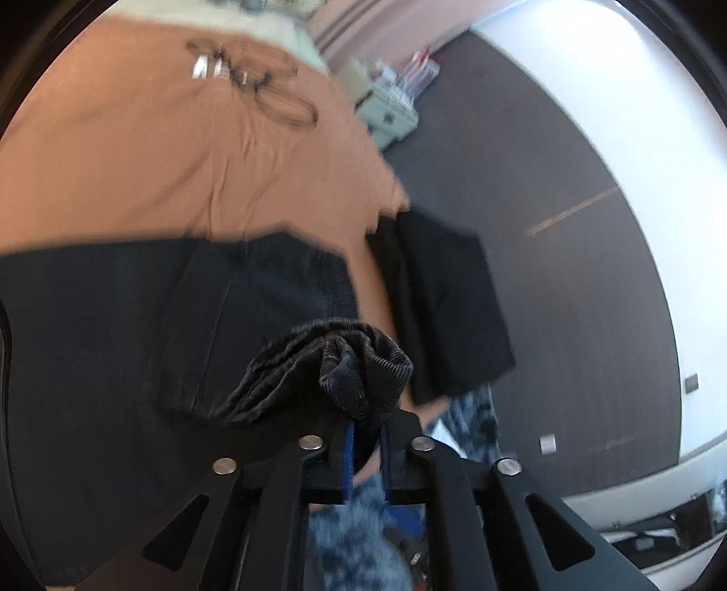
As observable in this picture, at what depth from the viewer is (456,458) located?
0.067 meters

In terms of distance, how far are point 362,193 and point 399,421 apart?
0.485m

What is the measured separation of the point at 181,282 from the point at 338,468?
0.210 metres

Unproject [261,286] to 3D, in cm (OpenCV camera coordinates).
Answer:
(-9.7, -2.3, 24.6)

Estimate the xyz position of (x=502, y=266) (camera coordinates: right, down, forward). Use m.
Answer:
(0.604, -0.200, 1.130)

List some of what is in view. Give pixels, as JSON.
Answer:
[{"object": "white wall", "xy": [645, 149]}]

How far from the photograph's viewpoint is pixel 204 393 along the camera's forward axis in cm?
18.4

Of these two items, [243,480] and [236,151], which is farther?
[236,151]

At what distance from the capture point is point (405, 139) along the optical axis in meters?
1.329

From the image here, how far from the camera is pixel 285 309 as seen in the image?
0.842 feet

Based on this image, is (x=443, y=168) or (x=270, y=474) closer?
(x=270, y=474)

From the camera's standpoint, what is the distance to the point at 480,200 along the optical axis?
114.3 centimetres

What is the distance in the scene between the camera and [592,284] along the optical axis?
2.850 feet

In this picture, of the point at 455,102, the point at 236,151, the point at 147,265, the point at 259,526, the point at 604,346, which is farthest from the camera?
the point at 455,102

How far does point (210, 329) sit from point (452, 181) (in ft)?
4.336

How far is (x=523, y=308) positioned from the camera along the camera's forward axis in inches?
42.97

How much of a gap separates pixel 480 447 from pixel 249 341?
4.792 feet

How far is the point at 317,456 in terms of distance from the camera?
7.2 cm
